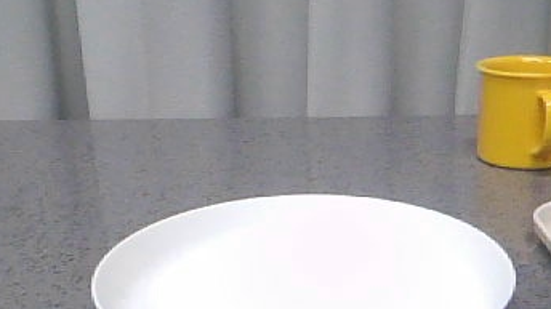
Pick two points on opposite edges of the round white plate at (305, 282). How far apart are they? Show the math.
True span ≈ 17.3 cm
Edges: (94, 306), (516, 284)
Apparent span = √((516 − 94)² + (306 − 284)²) = 423 px
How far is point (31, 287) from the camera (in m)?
0.39
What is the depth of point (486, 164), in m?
0.57
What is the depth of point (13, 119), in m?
0.72
